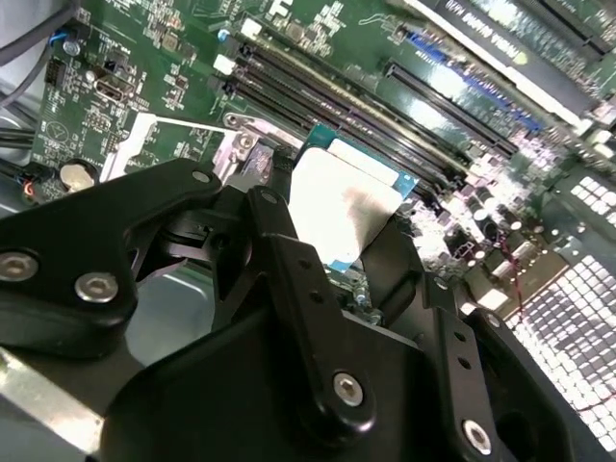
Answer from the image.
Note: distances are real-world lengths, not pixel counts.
the spot at [115, 413] / the spot at [82, 84] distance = 8.2 inches.
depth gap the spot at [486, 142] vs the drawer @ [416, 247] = No drawer in view.
the cpu z distance from camera = 5.6 inches.
the spot at [483, 150] observed depth = 8.8 inches.
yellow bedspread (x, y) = Not in view.
